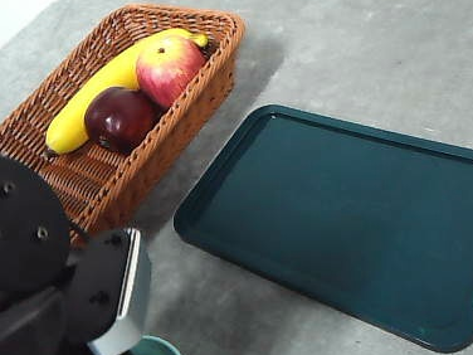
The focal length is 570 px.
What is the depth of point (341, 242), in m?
0.44
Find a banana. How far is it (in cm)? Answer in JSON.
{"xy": [66, 135], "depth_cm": 55.9}
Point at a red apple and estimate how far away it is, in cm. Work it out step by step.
Position in the image: (169, 63)
Endpoints: (145, 92), (188, 39)
Size in pixels = sqrt((188 - 145)**2 + (92 - 39)**2) = 68 px
Real size ~ 6.6 cm
Depth = focal length * real size / size in pixels = 570 * 6.6 / 68 = 55.3 cm
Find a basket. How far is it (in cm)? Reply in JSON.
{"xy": [86, 170], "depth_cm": 57.0}
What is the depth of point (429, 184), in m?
0.45
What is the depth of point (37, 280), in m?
0.24
